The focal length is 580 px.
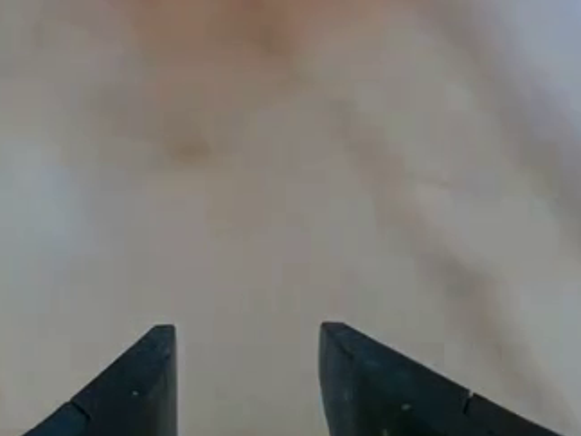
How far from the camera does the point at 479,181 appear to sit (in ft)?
0.670

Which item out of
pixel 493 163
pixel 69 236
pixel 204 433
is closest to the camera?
pixel 204 433

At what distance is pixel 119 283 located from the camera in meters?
0.179

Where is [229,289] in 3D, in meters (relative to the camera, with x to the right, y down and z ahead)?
(-0.020, 0.022, 0.181)

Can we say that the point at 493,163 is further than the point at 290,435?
Yes

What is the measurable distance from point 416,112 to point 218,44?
0.249ft

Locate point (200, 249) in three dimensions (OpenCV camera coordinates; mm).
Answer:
(-29, 10, 186)

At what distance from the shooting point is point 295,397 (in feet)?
0.557

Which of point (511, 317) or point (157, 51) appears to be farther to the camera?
point (157, 51)

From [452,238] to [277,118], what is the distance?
70 mm

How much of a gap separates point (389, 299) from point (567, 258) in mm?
57

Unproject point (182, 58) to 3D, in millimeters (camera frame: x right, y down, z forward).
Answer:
(-41, -59, 216)

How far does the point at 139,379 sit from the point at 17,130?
15.3 cm

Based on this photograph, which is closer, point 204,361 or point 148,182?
point 204,361

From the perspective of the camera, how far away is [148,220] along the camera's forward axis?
0.188 metres

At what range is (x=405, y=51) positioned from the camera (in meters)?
0.224

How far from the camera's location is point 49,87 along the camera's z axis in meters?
0.207

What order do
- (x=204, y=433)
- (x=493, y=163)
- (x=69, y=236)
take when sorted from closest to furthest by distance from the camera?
1. (x=204, y=433)
2. (x=69, y=236)
3. (x=493, y=163)

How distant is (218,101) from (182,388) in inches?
3.98

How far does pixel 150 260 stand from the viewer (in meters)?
0.183

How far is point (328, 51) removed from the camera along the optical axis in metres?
0.222

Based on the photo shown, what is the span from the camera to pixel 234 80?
21.4cm

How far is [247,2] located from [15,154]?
4.16 inches
